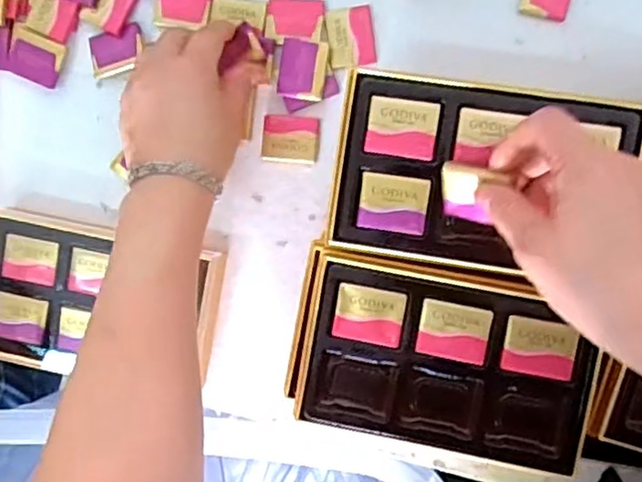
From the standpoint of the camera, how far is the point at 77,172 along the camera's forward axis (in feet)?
1.679

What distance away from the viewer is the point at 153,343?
0.326 metres

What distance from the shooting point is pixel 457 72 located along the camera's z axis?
0.467 meters

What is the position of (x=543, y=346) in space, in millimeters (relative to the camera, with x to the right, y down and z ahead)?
(125, 59, 377)

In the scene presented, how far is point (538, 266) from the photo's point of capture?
0.303m

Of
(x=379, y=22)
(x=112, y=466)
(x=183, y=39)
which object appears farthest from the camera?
(x=379, y=22)

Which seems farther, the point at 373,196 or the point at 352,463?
the point at 352,463

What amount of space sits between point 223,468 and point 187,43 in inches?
17.77

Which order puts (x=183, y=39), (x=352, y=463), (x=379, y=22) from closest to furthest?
(x=183, y=39)
(x=379, y=22)
(x=352, y=463)

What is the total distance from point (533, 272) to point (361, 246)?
0.110 metres

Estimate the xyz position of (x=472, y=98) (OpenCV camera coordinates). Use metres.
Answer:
(0.084, -0.079, 0.372)

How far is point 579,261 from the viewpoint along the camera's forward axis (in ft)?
0.960

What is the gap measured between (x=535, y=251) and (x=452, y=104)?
111mm

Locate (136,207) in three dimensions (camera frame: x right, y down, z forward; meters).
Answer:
(-0.104, -0.019, 0.377)

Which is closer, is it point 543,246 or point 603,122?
point 543,246

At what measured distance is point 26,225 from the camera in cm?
48.2

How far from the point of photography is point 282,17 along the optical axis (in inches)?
18.57

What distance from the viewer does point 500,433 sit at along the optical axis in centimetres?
39.2

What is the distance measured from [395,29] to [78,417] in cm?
32.4

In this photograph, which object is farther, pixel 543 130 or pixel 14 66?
pixel 14 66

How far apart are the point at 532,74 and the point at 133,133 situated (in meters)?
0.267

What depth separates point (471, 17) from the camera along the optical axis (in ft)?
1.506

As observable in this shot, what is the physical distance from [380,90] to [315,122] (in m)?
0.104
